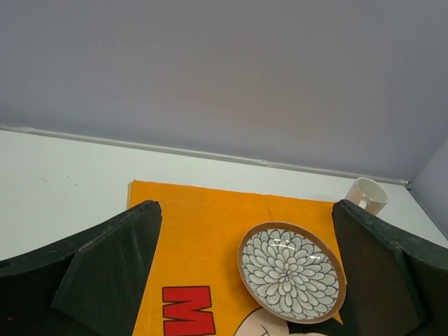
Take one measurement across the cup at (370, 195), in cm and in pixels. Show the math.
Actual size ≈ 7.9 cm
Edge pixels: (352, 185), (385, 204)
Size in the image = √((385 - 352)² + (204 - 185)²) = 38 px
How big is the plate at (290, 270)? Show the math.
Actual size ≈ 20.3 cm
Edge pixels: (249, 231), (333, 315)
Size in the image = √((333 - 249)² + (315 - 231)²) = 119 px
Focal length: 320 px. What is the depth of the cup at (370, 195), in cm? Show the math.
Depth = focal length · actual size / size in the image = 320 · 7.9 / 38 = 66.5 cm
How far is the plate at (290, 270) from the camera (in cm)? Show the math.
Depth = focal length · actual size / size in the image = 320 · 20.3 / 119 = 54.6 cm
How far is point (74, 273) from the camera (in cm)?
8.1
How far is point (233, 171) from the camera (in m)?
0.767
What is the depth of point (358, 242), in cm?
11.5
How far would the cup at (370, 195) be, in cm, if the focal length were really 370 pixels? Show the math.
Depth = focal length · actual size / size in the image = 370 · 7.9 / 38 = 76.9 cm
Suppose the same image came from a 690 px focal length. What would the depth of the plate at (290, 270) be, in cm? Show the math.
Depth = focal length · actual size / size in the image = 690 · 20.3 / 119 = 117.7 cm
